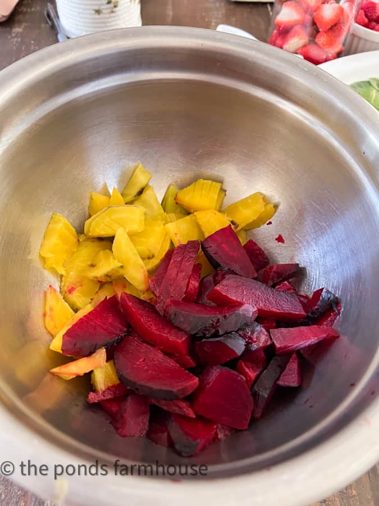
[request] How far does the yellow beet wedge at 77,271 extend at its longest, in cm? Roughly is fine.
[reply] 4
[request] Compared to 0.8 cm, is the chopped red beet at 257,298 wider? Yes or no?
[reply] yes
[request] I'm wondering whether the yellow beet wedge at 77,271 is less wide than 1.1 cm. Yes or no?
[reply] no
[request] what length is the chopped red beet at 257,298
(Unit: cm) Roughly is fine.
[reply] 5
